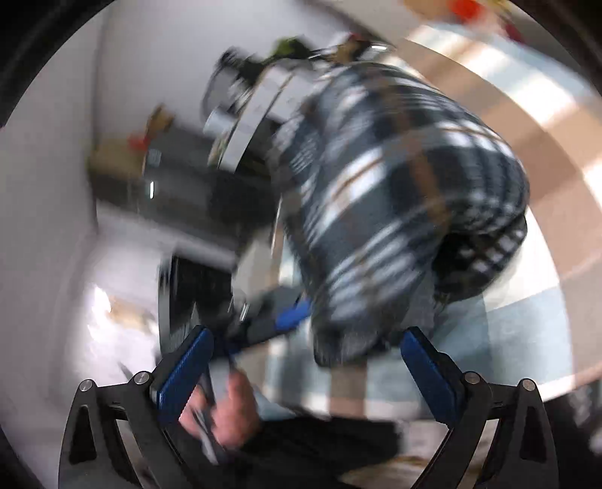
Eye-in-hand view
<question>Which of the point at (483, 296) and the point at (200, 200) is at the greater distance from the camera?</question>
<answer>the point at (200, 200)</answer>
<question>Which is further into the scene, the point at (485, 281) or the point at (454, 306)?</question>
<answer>the point at (454, 306)</answer>
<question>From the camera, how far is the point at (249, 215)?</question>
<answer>2.11 meters</answer>
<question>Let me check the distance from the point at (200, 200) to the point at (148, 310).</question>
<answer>1.66 meters</answer>
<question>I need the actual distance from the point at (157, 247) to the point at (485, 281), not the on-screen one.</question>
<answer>3.27 meters</answer>
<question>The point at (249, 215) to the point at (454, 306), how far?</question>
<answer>2.11 meters</answer>
